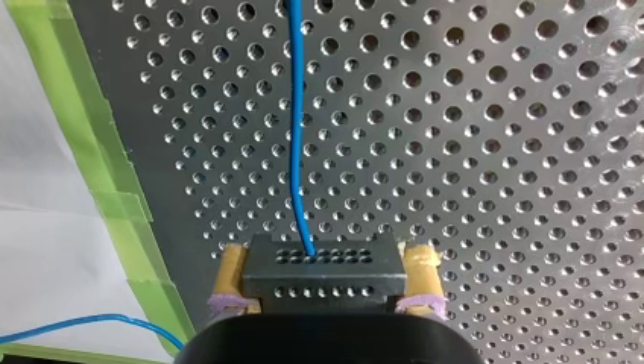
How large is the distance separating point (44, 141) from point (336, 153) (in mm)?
204

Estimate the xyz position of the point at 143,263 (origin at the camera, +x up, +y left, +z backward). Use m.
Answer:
(-0.055, 0.145, -0.369)

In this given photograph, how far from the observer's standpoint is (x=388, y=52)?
227 mm

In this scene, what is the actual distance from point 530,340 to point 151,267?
0.295m

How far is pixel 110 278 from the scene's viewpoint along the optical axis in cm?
39.3

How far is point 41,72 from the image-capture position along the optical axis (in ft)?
0.910

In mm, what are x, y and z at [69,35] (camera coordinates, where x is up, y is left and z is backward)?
(90, 143, -258)

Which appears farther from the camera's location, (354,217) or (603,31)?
(354,217)

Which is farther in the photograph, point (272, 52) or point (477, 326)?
point (477, 326)

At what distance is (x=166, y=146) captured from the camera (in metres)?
0.292

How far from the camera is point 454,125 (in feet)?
0.796

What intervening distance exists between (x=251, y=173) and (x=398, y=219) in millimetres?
98

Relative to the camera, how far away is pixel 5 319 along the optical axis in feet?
1.623

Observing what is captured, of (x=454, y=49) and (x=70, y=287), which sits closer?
(x=454, y=49)

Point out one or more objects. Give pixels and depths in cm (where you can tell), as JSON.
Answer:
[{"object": "black connector", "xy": [324, 279]}, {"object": "green tape", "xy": [114, 188], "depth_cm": 32.4}, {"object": "pale sheet", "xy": [37, 228], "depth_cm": 37.9}, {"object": "blue cable", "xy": [296, 128]}]

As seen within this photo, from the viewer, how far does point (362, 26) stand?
0.222 m

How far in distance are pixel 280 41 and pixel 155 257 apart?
0.691 ft

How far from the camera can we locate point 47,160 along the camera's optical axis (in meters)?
0.325
